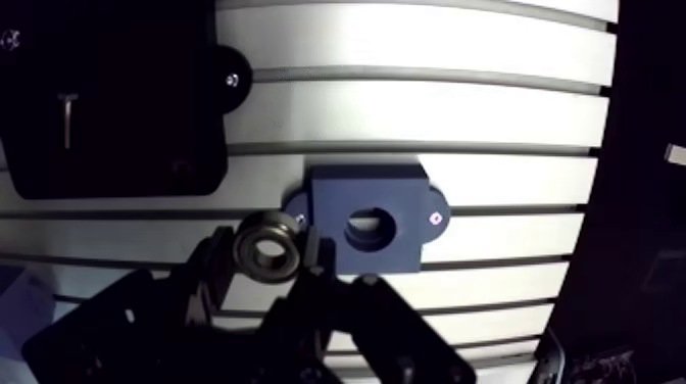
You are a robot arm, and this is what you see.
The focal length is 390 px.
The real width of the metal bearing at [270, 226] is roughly 2.9cm.
